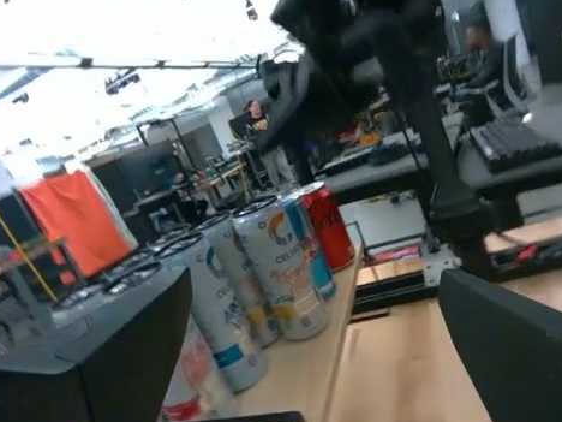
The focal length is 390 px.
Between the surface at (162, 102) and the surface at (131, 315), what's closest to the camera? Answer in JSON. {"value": "surface at (131, 315)"}
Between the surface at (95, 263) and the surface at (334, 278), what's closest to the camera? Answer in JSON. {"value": "surface at (334, 278)"}
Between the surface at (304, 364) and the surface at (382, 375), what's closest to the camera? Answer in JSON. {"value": "surface at (304, 364)"}
